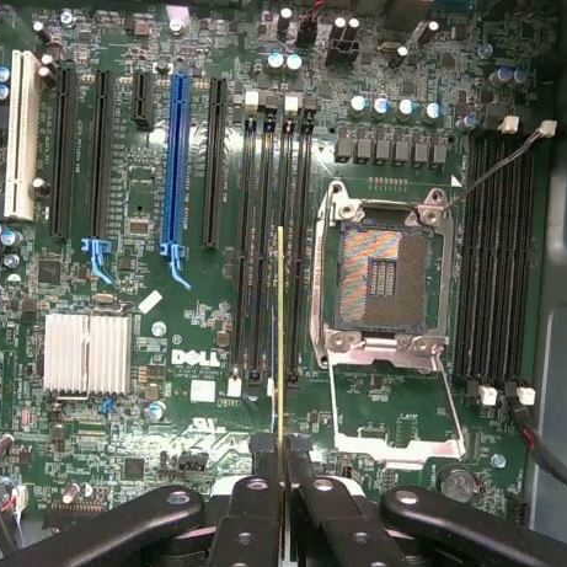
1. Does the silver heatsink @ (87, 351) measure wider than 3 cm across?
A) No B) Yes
B)
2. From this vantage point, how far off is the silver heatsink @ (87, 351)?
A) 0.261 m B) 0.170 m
A)
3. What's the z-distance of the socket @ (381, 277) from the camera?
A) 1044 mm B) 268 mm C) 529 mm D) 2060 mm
B)
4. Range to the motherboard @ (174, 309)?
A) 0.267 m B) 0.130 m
A)
